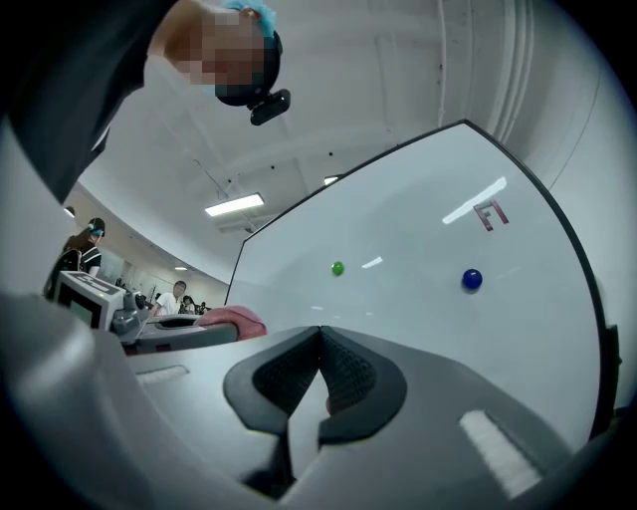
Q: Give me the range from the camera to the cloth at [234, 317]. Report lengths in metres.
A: Roughly 0.163 metres.
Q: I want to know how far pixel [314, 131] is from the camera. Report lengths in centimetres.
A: 187.0 centimetres from the camera.
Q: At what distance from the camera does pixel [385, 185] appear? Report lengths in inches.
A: Roughly 13.5 inches.
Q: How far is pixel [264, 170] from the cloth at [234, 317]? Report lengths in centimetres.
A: Looks like 295.8 centimetres.
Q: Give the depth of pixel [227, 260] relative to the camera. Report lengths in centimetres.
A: Maybe 395.1 centimetres.
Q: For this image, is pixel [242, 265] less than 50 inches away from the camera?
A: Yes.
